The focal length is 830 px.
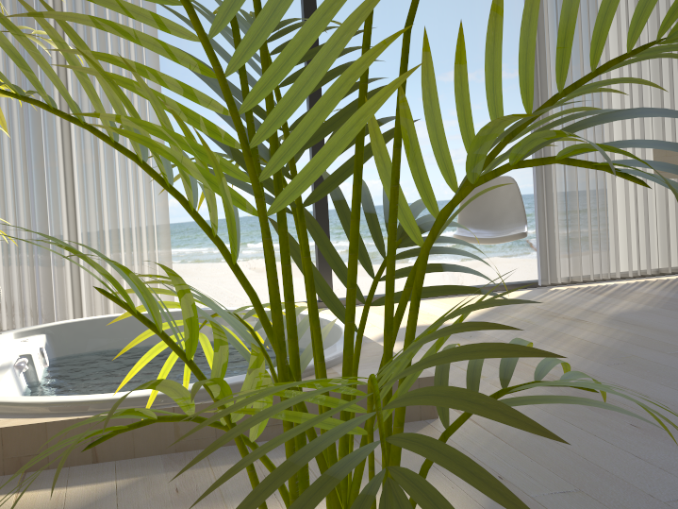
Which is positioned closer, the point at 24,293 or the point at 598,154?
the point at 24,293

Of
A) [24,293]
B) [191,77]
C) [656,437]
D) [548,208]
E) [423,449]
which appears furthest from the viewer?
[191,77]

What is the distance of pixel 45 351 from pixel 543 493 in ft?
7.23

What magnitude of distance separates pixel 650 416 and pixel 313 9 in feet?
9.63

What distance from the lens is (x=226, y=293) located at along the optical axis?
14843mm

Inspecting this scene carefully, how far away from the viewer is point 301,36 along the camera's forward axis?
25.1 inches

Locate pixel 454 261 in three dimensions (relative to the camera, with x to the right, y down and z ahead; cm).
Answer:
(208, 11, 1525)

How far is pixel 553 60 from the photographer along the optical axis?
4799 mm

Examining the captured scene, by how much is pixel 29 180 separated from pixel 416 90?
38.0 feet

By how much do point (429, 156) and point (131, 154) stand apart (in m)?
14.5

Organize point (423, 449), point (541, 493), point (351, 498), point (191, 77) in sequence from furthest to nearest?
1. point (191, 77)
2. point (541, 493)
3. point (351, 498)
4. point (423, 449)

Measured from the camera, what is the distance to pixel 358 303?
468cm

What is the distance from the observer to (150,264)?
4285 millimetres

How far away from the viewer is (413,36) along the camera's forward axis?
1486 centimetres

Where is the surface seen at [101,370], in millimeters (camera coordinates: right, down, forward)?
(-927, 451, 3253)

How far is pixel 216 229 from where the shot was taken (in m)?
0.78

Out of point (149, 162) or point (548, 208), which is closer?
point (149, 162)

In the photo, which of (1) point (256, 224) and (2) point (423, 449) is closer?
(2) point (423, 449)

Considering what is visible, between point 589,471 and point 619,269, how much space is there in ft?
10.4

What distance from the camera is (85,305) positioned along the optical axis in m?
4.22

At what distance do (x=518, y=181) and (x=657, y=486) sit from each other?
13555 mm

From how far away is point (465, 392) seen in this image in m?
0.53

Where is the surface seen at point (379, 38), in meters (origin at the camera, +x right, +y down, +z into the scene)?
(0.73, -3.88, 14.84)
